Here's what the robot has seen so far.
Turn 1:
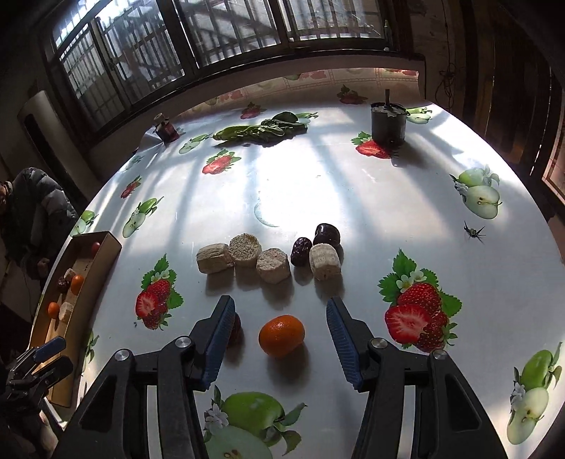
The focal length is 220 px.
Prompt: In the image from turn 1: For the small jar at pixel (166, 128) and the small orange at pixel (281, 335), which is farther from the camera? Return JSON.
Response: {"answer": "small jar"}

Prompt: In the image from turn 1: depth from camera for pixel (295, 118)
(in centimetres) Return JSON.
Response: {"answer_cm": 38.3}

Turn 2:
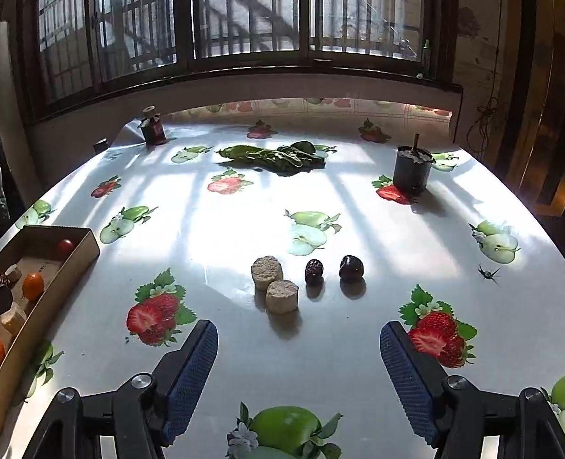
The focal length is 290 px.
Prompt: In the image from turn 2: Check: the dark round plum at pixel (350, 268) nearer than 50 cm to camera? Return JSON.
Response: {"answer": true}

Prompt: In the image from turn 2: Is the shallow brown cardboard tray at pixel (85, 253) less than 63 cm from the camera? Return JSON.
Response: {"answer": true}

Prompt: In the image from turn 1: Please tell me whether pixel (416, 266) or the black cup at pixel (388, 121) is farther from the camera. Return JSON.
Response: {"answer": "black cup at pixel (388, 121)"}

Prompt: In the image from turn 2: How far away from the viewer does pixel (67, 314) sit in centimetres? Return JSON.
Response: {"answer_cm": 24.2}

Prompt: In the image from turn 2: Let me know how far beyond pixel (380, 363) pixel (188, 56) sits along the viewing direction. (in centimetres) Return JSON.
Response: {"answer_cm": 105.1}

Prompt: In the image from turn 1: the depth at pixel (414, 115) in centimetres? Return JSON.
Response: {"answer_cm": 33.1}

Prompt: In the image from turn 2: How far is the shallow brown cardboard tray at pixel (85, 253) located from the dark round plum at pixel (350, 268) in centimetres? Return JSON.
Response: {"answer_cm": 31.4}

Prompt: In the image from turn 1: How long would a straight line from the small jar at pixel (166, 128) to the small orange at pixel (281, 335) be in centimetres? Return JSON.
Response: {"answer_cm": 68.2}

